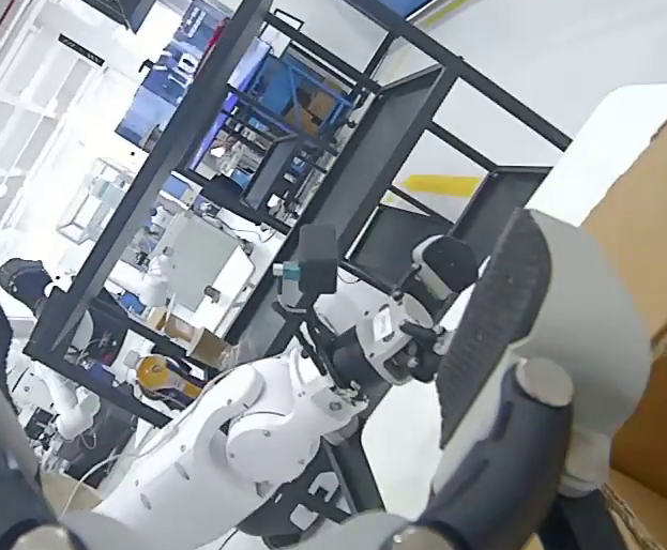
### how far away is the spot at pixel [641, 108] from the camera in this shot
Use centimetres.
~63.1 cm.

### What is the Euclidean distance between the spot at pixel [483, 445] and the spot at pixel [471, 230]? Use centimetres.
~114.7 cm.

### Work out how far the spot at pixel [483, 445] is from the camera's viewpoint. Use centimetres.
~7.6 cm.

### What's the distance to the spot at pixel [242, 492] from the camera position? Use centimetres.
~51.1 cm.

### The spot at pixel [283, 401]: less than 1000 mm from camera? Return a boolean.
True

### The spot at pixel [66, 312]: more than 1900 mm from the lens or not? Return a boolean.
False

